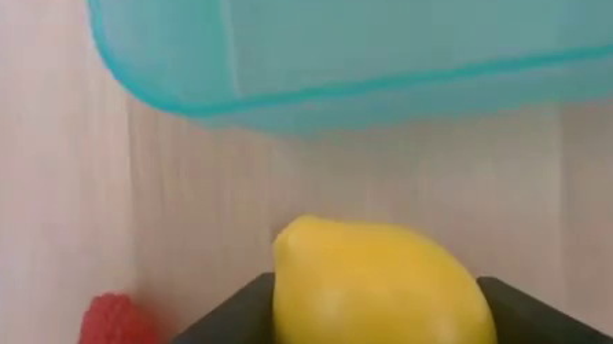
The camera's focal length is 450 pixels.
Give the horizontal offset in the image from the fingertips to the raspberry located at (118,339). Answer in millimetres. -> About 78 millimetres left, I think.
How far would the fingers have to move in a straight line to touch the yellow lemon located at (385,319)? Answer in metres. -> Approximately 0.028 metres.
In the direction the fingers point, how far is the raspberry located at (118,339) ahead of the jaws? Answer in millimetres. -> I'd say 17 millimetres.
